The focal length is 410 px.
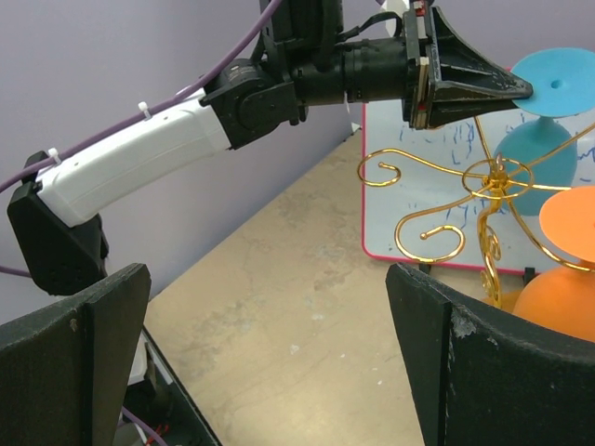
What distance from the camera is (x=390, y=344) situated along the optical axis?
0.632 metres

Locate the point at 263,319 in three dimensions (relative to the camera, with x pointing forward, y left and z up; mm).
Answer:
(737, 63, -177)

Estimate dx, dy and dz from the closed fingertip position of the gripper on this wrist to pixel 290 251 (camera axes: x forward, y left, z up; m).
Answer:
(0.691, 0.005, -0.041)

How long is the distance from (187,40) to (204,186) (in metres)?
0.296

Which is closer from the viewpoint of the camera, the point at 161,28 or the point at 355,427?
the point at 355,427

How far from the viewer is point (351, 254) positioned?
78.4cm

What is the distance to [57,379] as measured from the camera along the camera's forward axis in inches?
3.23

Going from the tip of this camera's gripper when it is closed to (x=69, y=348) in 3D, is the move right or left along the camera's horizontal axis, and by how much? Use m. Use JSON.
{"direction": "left", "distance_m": 0.040}

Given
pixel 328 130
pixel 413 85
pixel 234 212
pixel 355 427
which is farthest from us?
pixel 328 130

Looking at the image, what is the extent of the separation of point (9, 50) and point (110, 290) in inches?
25.89

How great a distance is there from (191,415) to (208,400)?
3.7 cm

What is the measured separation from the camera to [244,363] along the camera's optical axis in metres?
0.683

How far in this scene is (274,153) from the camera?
3.212ft

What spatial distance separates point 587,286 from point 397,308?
0.261 meters

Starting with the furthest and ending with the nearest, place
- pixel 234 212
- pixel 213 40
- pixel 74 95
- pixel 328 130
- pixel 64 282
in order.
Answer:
pixel 328 130, pixel 234 212, pixel 213 40, pixel 74 95, pixel 64 282

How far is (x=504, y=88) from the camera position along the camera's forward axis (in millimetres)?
351

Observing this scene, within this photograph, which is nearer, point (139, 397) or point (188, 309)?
point (139, 397)

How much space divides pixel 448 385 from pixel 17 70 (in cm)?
72.7

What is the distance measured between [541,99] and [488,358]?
1.101 ft

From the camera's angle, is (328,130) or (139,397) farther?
(328,130)

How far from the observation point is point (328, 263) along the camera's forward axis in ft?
2.570

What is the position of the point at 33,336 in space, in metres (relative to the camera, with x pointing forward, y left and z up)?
(0.077, 0.053, -0.023)

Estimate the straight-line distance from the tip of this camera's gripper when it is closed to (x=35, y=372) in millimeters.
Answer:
85

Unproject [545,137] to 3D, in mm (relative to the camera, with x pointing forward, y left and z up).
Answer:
(395, -233, 81)

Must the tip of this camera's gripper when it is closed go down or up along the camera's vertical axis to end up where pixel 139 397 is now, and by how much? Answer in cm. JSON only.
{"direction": "down", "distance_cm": 23.7}

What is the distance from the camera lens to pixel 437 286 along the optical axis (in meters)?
0.116

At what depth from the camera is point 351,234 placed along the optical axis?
818mm
